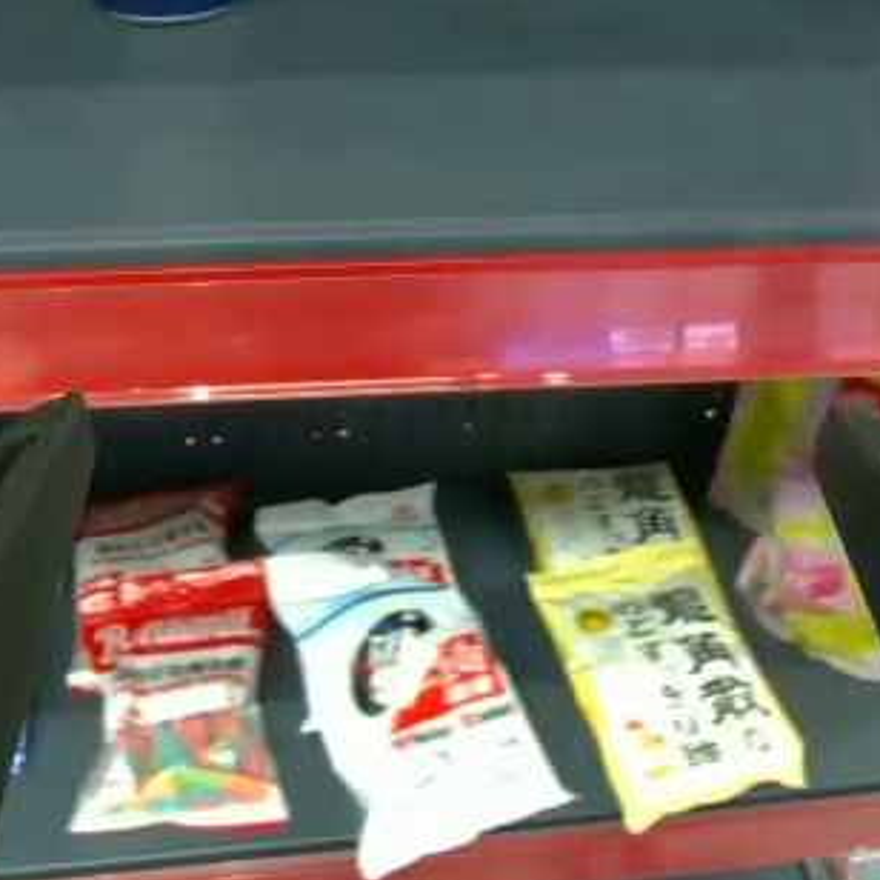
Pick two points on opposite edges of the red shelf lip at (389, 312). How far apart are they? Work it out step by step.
True span ≈ 3.8 cm
Endpoints: (388, 260), (393, 391)
Apparent span = √((393 − 388)² + (391 − 260)²) = 131 px
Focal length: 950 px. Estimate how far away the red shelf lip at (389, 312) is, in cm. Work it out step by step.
Depth = focal length × true span / apparent span = 950 × 3.8 / 131 = 27.6 cm
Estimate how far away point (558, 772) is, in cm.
57.2
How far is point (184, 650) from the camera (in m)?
0.596
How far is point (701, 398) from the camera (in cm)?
70.0
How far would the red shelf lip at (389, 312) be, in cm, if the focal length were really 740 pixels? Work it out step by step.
Depth = focal length × true span / apparent span = 740 × 3.8 / 131 = 21.5 cm
